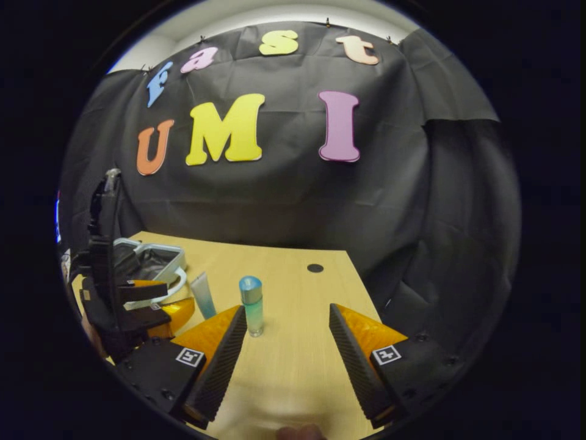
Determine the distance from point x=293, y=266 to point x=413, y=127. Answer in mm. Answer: They're about 883 mm apart.
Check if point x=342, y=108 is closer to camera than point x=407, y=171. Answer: yep
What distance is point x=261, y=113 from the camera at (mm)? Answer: Depth: 643 mm.
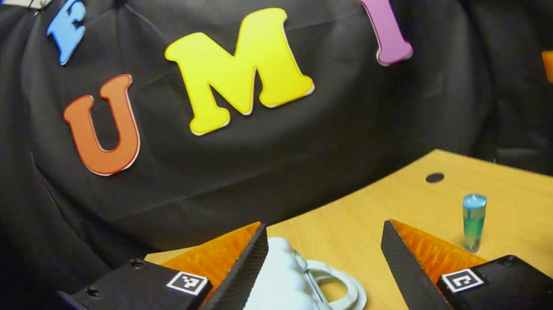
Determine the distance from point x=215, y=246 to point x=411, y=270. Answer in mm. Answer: They're about 95 mm apart.
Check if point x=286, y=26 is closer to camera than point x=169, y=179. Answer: yep
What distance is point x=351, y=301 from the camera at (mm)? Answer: Depth: 268 mm.
